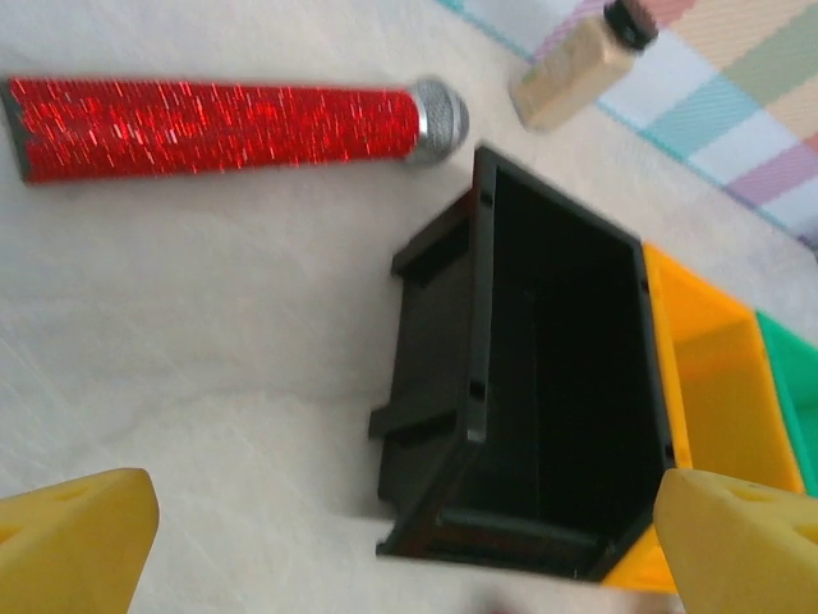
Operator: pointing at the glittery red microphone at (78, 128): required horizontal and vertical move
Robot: Left 4.7 in / up 2.0 in
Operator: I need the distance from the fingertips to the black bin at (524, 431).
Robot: 8.3 in
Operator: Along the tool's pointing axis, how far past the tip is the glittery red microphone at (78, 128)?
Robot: 4.9 in
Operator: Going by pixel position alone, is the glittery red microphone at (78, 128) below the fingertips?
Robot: No
